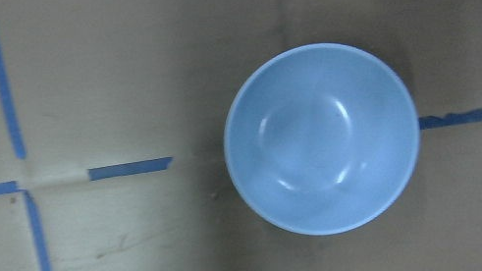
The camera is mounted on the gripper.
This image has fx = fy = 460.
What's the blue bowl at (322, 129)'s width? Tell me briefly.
The true width of the blue bowl at (322, 129) is 12.6cm.

